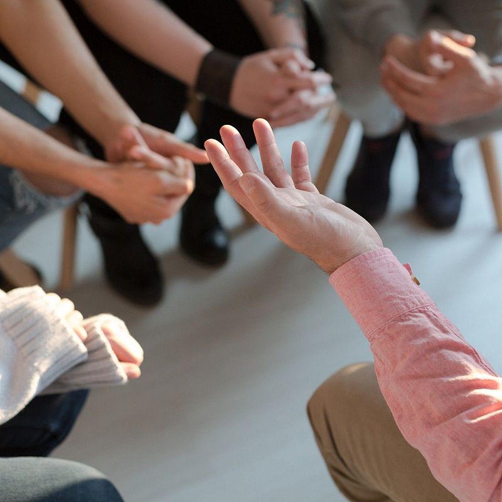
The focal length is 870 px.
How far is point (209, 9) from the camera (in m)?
1.410
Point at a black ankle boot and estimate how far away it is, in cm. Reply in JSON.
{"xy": [128, 259], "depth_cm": 152.3}
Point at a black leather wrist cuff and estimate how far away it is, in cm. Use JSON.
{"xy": [217, 76], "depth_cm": 134.2}
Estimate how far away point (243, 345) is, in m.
1.479
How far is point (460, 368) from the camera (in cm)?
90.3
